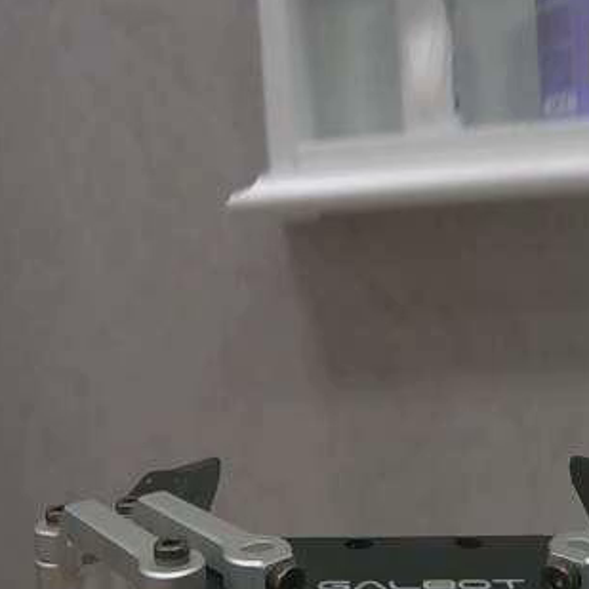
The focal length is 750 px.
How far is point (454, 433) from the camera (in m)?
0.56
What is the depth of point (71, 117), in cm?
58.9
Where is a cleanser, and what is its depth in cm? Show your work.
Position in the image: (426, 20)
Endpoints: (395, 21), (451, 17)
Size in the image = sqrt((451 - 395)**2 + (21 - 17)**2) = 56 px
True size ~ 3.5 cm
Depth = focal length * true size / size in the image = 750 * 3.5 / 56 = 46.9 cm
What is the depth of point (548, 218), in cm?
53.9
